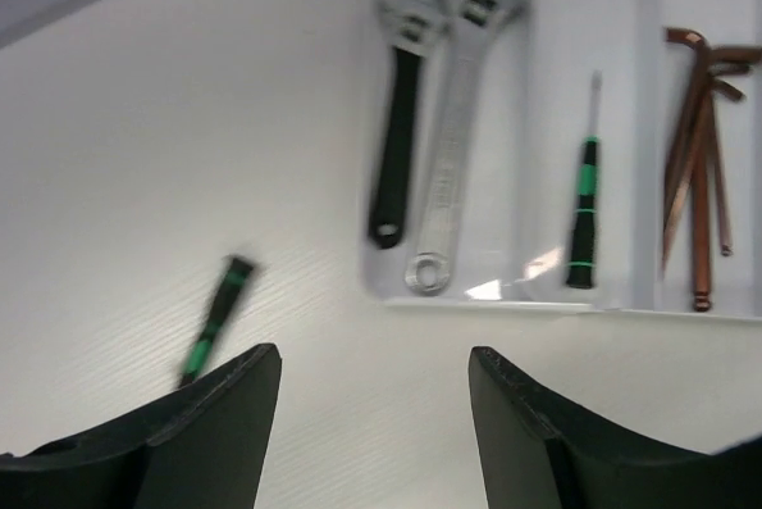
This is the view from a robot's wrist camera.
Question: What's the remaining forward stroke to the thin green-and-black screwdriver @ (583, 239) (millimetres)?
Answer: 146

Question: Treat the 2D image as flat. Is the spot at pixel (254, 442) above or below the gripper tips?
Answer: Below

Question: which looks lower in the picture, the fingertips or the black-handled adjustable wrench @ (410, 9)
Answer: The fingertips

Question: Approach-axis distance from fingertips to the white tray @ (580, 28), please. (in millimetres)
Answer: 268

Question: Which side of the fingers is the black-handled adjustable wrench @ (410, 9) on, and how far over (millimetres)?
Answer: 16 to the right

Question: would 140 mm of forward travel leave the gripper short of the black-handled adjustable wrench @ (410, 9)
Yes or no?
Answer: Yes

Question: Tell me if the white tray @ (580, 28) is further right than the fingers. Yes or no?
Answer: Yes

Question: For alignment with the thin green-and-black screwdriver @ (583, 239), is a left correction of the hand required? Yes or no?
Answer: No

